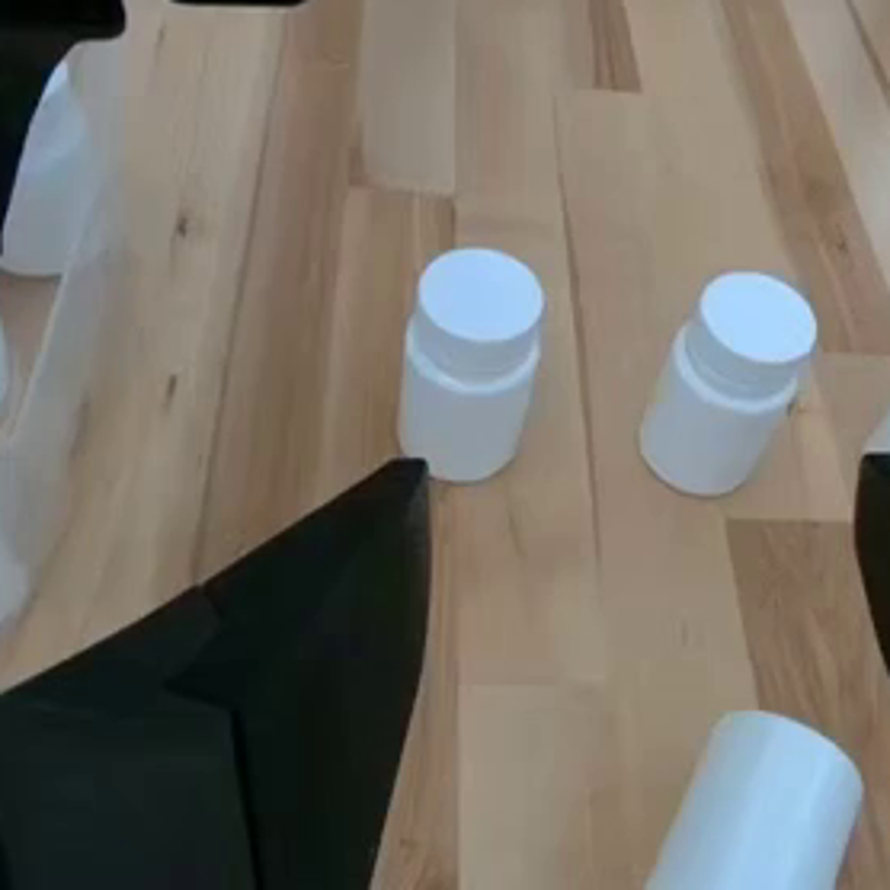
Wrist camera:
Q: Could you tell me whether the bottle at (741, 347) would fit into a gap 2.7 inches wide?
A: Yep.
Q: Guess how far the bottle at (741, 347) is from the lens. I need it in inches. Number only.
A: 11.7
